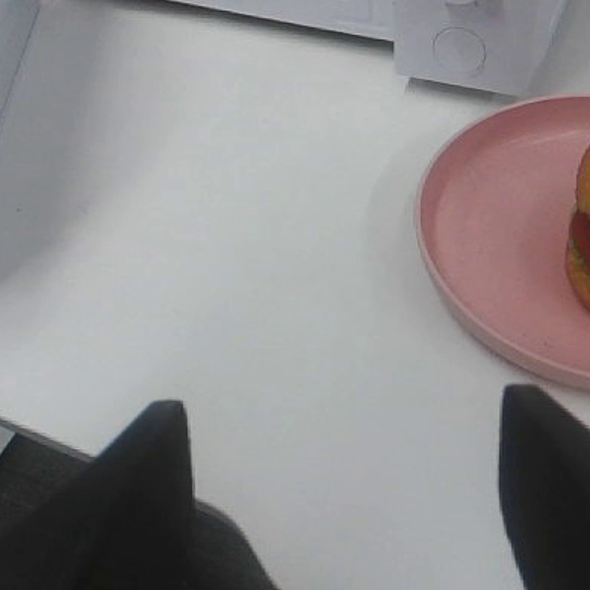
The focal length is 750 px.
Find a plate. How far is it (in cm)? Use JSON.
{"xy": [493, 206], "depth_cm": 45.7}
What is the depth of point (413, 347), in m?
0.407
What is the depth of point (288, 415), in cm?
38.7
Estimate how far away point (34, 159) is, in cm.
53.1
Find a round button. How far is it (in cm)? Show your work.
Pixel: (457, 49)
Edge pixels: (434, 50), (484, 50)
Size in the image = 484 - 434 = 50 px
True size ≈ 3.3 cm
Depth = focal length × true size / size in the image = 750 × 3.3 / 50 = 49.5 cm
